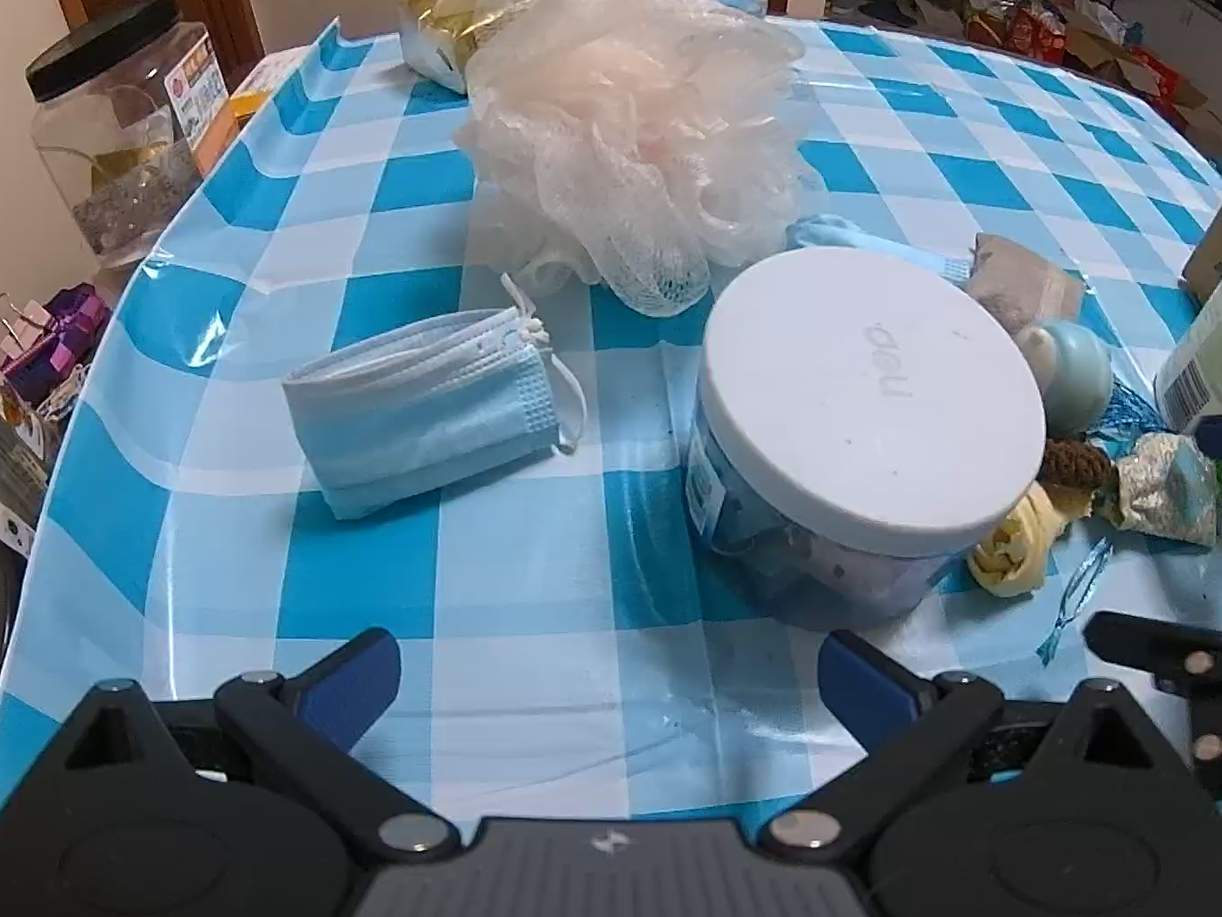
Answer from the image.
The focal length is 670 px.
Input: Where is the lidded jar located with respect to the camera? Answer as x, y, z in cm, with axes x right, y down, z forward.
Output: (6.2, -1.6, 15.4)
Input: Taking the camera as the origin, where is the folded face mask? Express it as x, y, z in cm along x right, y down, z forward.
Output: (-5.6, -2.0, 20.0)
